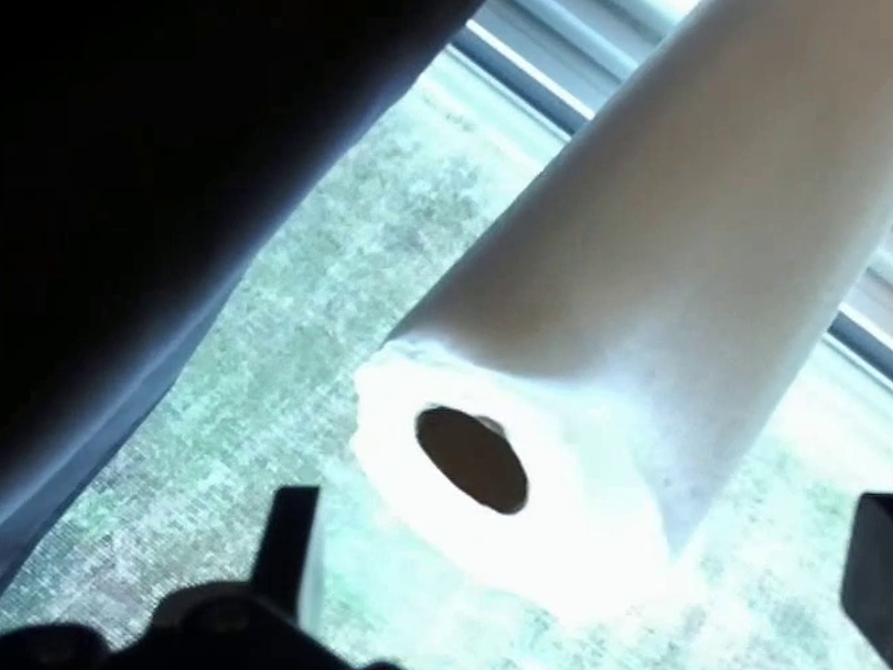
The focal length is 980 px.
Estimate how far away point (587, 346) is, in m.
0.251
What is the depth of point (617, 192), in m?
0.280
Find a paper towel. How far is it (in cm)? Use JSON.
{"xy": [617, 330], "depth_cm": 25.7}
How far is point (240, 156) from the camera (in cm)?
20.7
